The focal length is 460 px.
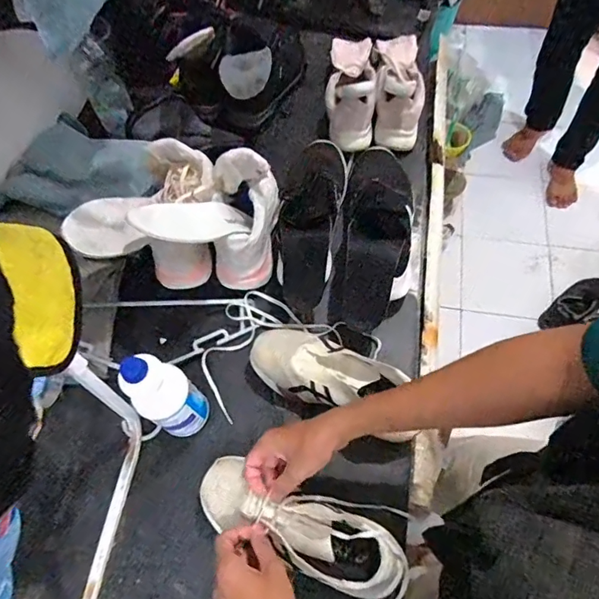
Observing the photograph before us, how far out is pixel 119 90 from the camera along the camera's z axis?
2.731 ft

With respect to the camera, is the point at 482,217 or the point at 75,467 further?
the point at 482,217

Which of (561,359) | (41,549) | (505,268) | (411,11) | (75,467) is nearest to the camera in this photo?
(561,359)

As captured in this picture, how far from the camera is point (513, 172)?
5.532 feet

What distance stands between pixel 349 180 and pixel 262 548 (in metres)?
0.56

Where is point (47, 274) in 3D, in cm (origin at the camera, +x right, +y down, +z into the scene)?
(-19.2, -1.9, 35.1)

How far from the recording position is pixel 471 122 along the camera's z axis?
5.759 feet

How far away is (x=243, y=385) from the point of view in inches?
26.87

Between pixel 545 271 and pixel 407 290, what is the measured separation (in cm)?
103.9

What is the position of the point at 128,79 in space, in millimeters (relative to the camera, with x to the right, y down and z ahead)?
(-331, -426, 893)

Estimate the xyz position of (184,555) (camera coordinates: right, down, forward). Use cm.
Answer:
(-14.9, 33.3, 60.0)

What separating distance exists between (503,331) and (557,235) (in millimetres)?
406

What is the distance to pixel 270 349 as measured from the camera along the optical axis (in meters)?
0.63

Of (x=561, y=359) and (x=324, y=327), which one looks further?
(x=324, y=327)

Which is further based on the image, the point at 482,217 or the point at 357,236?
the point at 482,217

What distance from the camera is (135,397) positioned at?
21.84 inches

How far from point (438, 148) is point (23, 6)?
0.74 metres

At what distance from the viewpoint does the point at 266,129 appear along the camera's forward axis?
884 mm

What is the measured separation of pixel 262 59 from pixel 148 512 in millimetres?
723

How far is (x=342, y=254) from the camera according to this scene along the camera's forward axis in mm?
697

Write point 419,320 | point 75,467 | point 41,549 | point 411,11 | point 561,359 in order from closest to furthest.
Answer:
point 561,359 → point 41,549 → point 75,467 → point 419,320 → point 411,11

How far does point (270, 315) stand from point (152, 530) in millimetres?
338

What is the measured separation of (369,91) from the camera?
2.609 ft
